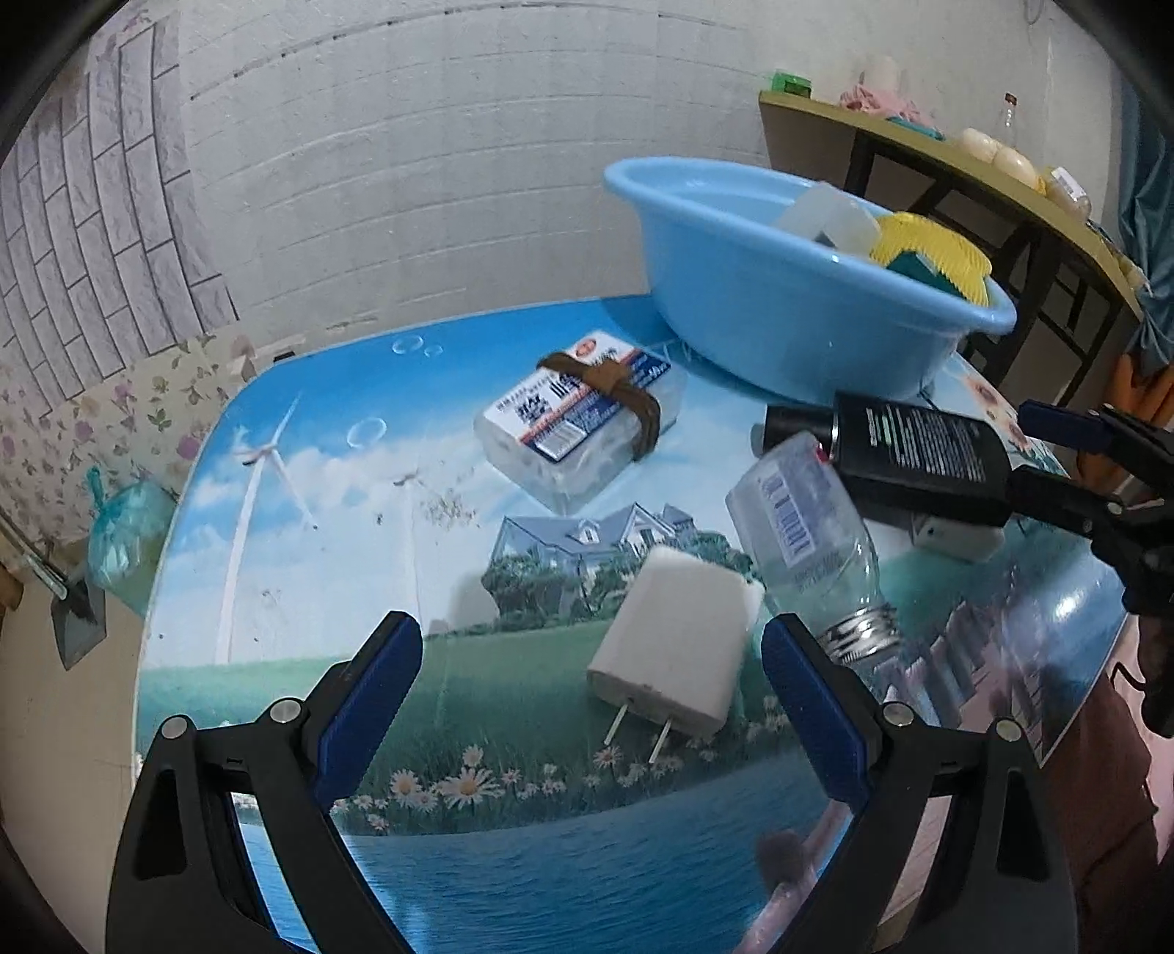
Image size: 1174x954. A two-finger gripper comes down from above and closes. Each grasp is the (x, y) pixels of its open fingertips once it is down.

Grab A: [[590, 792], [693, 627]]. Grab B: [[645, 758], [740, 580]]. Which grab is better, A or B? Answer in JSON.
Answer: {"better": "B", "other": "finger_hits_object"}

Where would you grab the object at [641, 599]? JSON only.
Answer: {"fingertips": [[585, 615], [761, 685]]}

